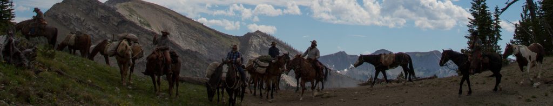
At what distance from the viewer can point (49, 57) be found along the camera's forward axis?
683 inches

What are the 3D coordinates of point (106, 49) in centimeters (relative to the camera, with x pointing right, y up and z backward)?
(-875, 18, -2281)

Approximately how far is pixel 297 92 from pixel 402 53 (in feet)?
22.0

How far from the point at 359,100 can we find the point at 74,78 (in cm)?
1225

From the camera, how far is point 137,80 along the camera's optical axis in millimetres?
21125

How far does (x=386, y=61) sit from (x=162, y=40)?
14180 mm

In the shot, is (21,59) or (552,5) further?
(552,5)

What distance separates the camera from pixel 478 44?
61.0 ft

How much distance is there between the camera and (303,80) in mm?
21797

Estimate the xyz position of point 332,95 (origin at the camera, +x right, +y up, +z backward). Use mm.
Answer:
(2997, -2252, -23594)

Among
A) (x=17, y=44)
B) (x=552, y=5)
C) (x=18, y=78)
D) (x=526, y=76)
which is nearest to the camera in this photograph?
(x=18, y=78)

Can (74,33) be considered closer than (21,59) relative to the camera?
No

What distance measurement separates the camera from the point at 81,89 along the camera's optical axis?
42.5 ft

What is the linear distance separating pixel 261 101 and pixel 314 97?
2.66 m

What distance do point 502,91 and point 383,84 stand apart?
11.8 m

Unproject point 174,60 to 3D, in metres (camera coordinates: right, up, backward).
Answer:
(-4.22, -0.30, -18.30)

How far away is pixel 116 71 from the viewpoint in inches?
867

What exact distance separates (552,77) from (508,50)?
87.3 inches

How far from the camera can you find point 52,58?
17.5 m

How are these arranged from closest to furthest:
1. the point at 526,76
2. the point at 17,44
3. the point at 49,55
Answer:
the point at 17,44
the point at 49,55
the point at 526,76

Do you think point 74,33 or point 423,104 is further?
point 74,33

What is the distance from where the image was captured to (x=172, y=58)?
1828 centimetres

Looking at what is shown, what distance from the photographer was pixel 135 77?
21938 mm
